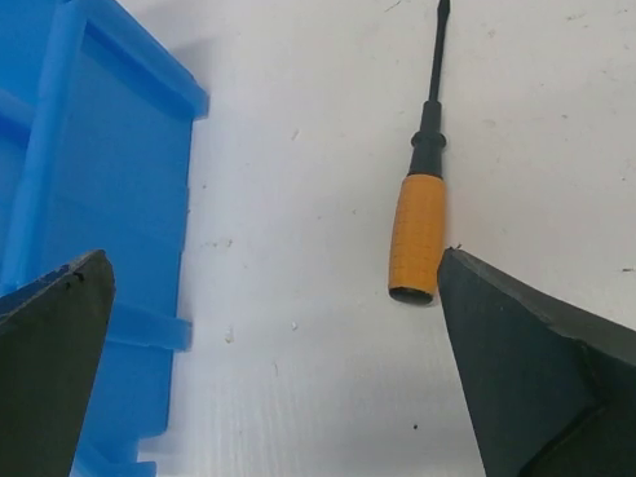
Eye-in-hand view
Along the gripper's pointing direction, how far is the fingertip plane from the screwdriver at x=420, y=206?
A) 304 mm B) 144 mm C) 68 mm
C
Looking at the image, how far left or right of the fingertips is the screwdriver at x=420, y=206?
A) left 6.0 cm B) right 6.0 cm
B
